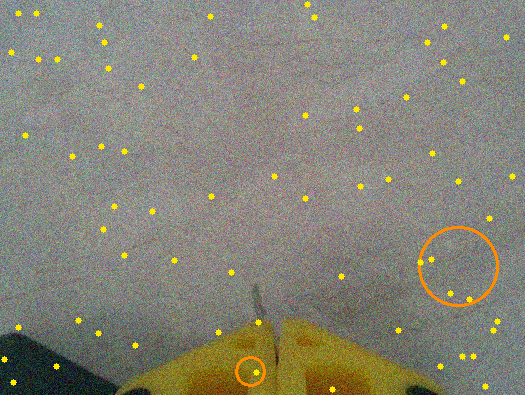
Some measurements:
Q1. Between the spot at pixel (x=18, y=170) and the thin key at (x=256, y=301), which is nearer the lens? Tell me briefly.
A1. The closer one is the thin key at (x=256, y=301).

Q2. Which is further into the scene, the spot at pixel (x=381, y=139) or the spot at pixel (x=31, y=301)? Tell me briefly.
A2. My answer is the spot at pixel (x=31, y=301).

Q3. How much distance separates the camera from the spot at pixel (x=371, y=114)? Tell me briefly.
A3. Depth: 14.5 cm.

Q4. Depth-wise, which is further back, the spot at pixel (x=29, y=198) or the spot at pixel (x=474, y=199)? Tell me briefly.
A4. The spot at pixel (x=29, y=198), by depth.

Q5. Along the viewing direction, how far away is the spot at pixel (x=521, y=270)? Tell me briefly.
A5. Looks like 12.7 cm.

